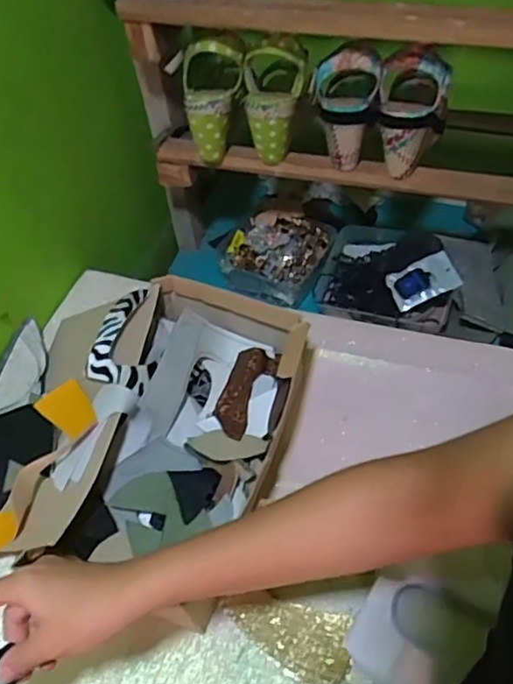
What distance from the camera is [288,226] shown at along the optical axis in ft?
3.32

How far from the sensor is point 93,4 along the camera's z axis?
0.80 meters

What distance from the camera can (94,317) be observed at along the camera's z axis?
0.78 m

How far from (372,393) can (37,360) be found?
1.352ft

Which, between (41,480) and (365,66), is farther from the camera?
(365,66)

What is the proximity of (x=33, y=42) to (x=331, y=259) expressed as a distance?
51.5cm

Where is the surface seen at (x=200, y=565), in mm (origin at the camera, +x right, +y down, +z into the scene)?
(-37, 149, 390)

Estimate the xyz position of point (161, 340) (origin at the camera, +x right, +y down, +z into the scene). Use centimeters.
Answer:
(-11.1, -0.2, 69.3)

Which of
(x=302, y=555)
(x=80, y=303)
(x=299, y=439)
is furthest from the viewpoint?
(x=80, y=303)

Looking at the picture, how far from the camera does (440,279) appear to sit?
0.89m

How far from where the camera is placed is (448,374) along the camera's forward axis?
0.70m

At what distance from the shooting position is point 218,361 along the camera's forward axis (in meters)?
0.70

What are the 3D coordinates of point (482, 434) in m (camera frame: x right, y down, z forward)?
(0.141, 0.058, 0.363)

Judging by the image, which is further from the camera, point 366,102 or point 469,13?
point 366,102

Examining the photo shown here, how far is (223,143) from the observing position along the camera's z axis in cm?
80.8

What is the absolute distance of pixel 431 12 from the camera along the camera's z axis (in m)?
0.63

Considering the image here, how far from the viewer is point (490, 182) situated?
75.0cm

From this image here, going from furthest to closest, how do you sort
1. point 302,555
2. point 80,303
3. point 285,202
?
point 285,202 > point 80,303 > point 302,555

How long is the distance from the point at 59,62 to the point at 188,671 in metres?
0.76

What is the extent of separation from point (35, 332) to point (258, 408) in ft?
1.03

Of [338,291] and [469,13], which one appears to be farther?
[338,291]

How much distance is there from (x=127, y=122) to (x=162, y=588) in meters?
0.77

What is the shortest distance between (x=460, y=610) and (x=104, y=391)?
0.41 metres
